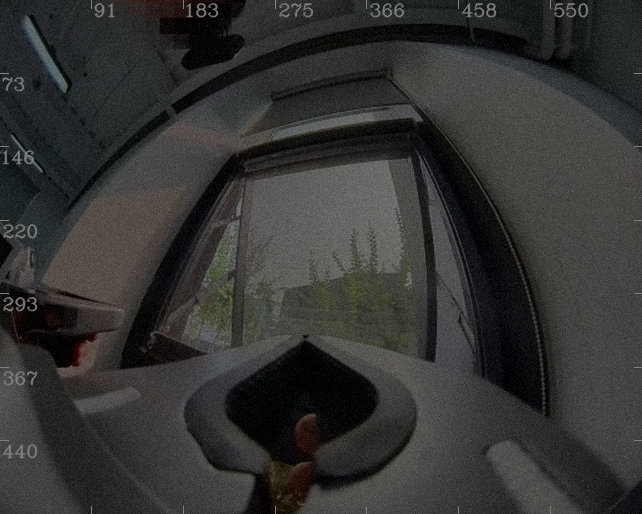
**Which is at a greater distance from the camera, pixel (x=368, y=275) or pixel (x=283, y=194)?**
pixel (x=283, y=194)

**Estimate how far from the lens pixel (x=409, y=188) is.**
approximately 61.2 cm

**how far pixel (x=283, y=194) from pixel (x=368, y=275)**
approximately 44.2 cm

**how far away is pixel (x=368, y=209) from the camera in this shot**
approximately 64.0 cm

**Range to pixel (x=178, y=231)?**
approximately 46.5 cm

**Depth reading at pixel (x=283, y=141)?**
approximately 63.8 cm

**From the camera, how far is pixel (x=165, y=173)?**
approximately 39.8 cm

